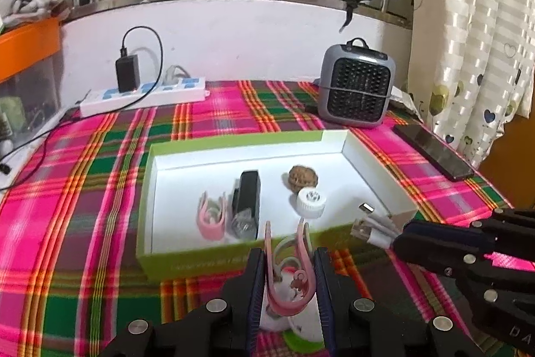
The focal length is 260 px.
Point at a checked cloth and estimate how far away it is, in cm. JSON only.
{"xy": [91, 288], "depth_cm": 15.6}
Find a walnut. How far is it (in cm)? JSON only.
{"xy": [300, 177], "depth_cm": 25.8}
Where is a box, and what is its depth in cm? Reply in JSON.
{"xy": [183, 169], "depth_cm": 28.0}
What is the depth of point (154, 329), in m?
0.066
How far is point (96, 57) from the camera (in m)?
0.403
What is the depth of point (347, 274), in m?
0.205
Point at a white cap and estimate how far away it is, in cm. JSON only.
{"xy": [309, 200], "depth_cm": 24.0}
